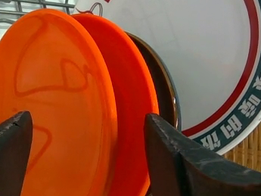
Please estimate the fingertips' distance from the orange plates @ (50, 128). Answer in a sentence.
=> Distance is 0.043 metres.
